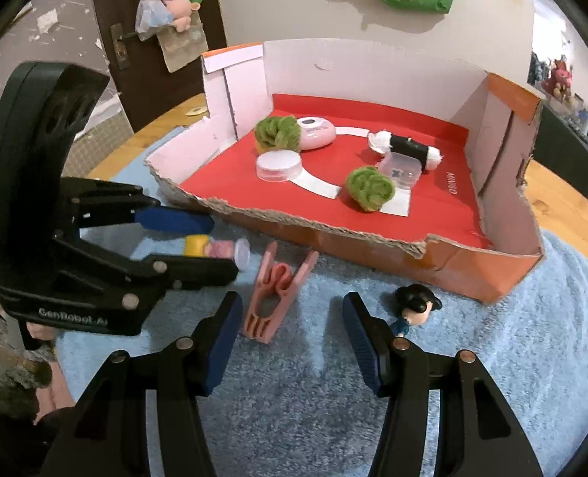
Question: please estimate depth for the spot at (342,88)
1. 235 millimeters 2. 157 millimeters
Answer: 1

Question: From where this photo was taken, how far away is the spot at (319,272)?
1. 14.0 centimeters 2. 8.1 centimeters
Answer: 1

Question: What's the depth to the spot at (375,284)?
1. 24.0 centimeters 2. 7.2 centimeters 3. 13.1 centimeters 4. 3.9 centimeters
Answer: 3

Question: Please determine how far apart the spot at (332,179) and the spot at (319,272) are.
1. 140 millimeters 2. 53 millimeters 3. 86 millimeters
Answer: 3

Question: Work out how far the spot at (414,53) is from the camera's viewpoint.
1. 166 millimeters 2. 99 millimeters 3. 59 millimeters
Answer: 1

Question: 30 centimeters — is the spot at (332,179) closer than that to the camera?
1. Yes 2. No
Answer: 1

